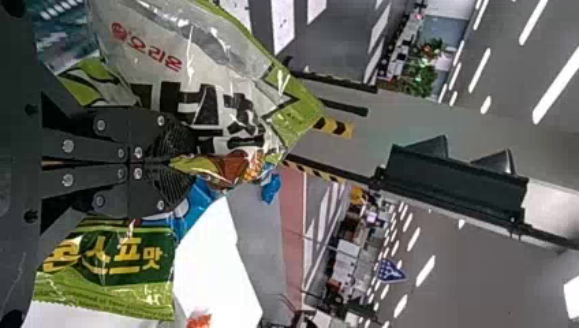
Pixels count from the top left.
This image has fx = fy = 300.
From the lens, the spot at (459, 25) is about 9.9 meters away.
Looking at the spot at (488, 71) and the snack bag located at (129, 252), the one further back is the spot at (488, 71).
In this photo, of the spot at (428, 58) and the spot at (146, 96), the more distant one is the spot at (428, 58).
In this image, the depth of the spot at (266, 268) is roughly 4.3 meters.
